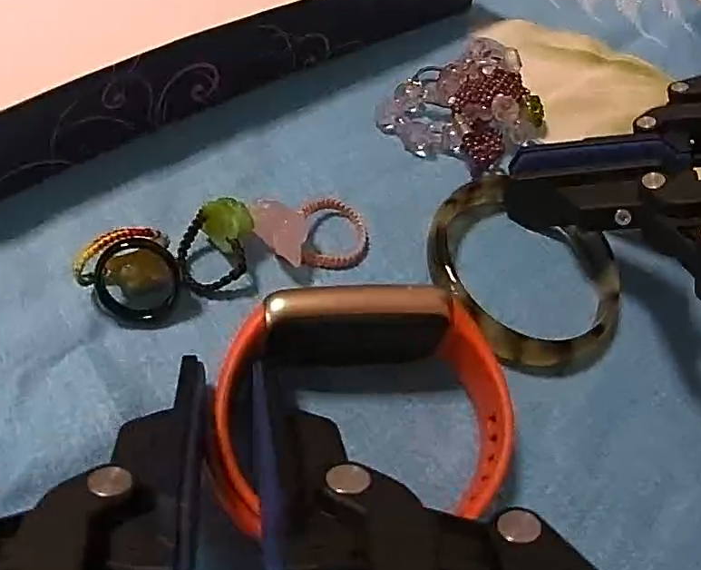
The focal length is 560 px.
Q: distance between point x=642, y=256 and point x=550, y=152 in inches? 2.3 inches
Can you tell how far point x=550, y=152 is from the camera in inches? 6.0 inches
When you look at this picture and think about how far things are from the camera, which would you say is nearer, point x=21, y=358 or point x=334, y=153? Point x=21, y=358
